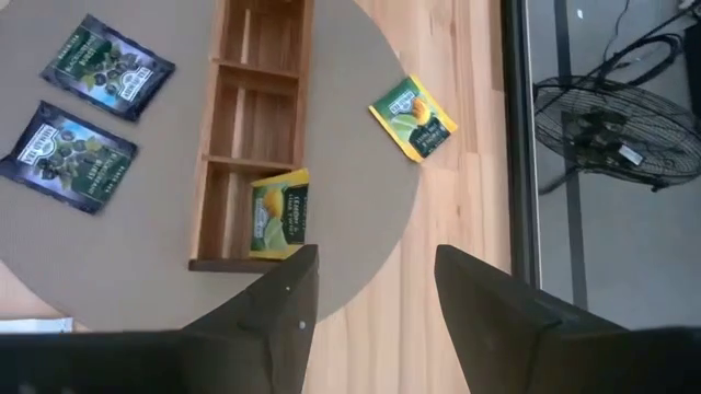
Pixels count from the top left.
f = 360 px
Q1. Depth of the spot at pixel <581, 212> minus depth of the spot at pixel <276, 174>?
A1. about 120.1 centimetres

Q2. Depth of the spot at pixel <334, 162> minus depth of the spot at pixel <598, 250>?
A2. about -115.5 centimetres

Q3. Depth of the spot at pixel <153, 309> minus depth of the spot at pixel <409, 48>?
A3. about -9.7 centimetres

